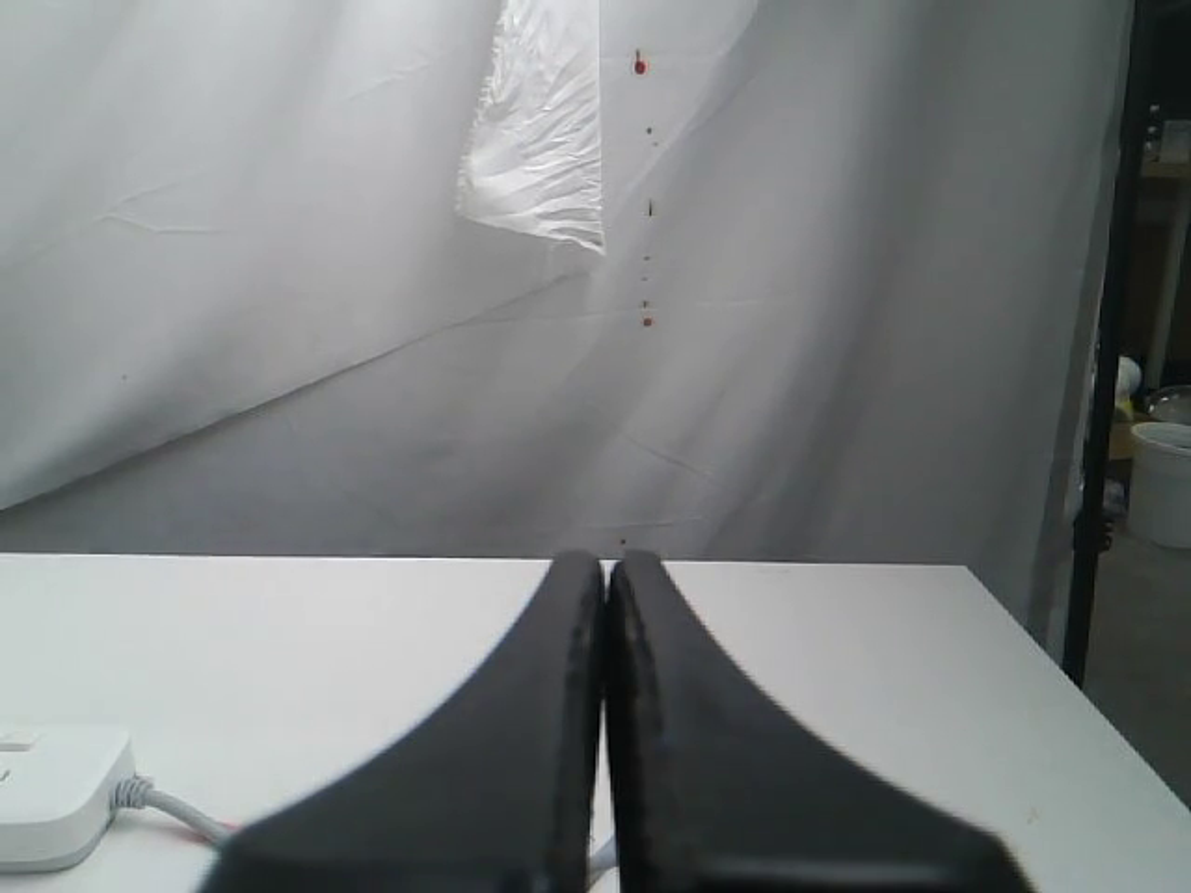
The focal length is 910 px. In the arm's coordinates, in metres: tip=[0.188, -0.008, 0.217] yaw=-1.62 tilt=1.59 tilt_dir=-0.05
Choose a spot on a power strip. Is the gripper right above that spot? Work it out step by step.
Power strip: at (60, 771)
Spot straight below the gripper: below the image
Error right in the image ≈ -0.228 m
Error up in the image ≈ 0.234 m
Image right, in the arm's axes = (cos(yaw), sin(yaw)) = (cos(-1.62), sin(-1.62)) = (-0.049, -0.999)
Image up, in the arm's axes = (-sin(yaw), cos(yaw)) = (0.999, -0.049)
Move = error right * image right + error up * image up = -0.228 * (-0.049, -0.999) + 0.234 * (0.999, -0.049) = (0.245, 0.216) m
Target = tip + move = (0.188, -0.008) + (0.245, 0.216) = (0.433, 0.208) m
Length of the move = sqrt(0.245^2 + 0.216^2) = 0.327 m
Lined up (within 0.02 m)? 0.327 >= 0.02, so no
